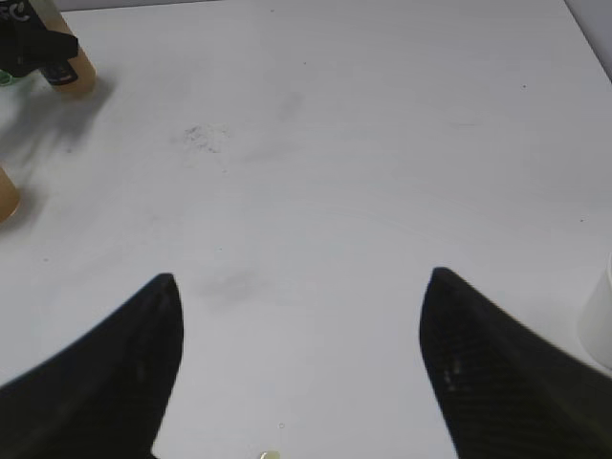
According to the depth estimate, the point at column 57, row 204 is 17.3 inches from the camera.
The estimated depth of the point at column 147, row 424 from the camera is 3.8 inches.
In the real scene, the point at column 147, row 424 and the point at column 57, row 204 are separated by 15.8 inches, point to point.
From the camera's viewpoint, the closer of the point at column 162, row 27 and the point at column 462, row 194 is the point at column 462, row 194.
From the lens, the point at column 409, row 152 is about 17.4 inches away.
